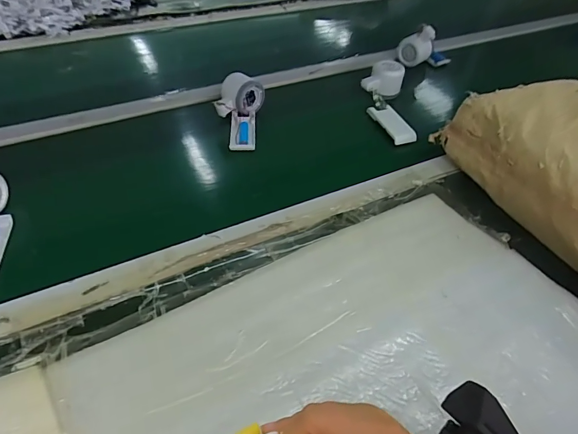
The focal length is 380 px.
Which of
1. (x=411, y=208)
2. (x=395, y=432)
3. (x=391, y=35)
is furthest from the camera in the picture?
(x=391, y=35)

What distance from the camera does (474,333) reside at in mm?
391

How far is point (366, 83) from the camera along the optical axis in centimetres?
69.9

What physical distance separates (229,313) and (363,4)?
1010mm

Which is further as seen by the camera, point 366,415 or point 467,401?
point 467,401

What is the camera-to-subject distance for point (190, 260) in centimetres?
44.6

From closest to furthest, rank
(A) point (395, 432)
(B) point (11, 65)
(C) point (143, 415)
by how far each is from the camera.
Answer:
(A) point (395, 432) → (C) point (143, 415) → (B) point (11, 65)

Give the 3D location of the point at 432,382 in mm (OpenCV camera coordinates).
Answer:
(134, 154, 359)

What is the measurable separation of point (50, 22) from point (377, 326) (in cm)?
91.4

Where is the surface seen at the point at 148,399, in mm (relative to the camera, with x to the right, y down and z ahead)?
(-126, 163, 345)

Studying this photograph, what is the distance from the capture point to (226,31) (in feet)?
2.757

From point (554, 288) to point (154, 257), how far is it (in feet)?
1.498

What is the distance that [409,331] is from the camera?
39.2 cm

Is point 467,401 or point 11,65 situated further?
point 11,65

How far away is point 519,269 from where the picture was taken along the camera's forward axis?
0.444 m

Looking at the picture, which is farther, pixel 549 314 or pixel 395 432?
pixel 549 314

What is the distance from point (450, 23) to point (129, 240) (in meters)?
1.262

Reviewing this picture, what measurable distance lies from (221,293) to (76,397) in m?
0.156

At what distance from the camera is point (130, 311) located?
0.402 metres

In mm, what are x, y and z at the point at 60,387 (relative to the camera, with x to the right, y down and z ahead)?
(-201, 150, 339)

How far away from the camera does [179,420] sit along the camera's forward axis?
33.3 cm

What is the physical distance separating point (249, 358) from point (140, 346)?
0.107 m

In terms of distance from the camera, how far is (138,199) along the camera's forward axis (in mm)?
612
